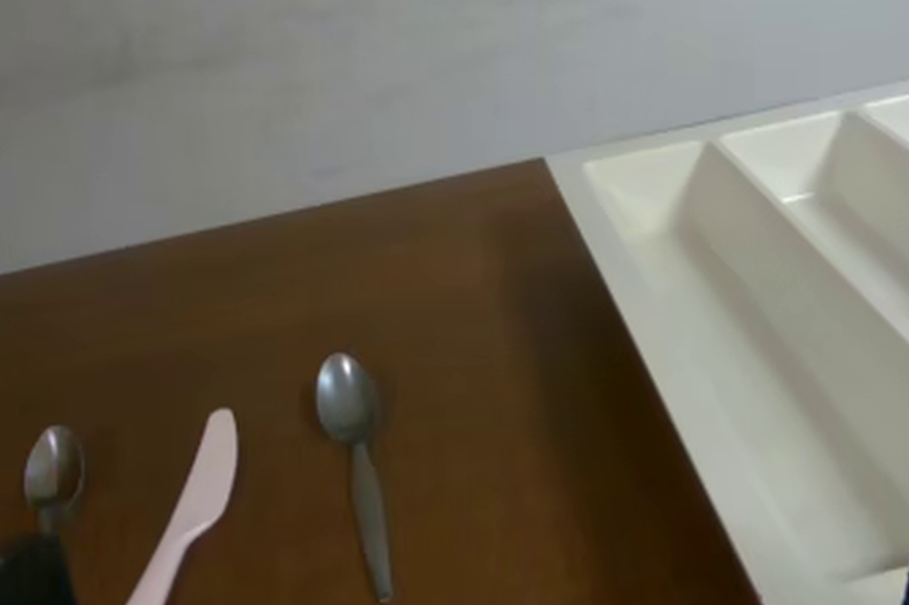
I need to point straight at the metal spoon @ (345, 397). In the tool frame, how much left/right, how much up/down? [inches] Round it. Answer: The gripper should go 3 inches to the left and 6 inches down.
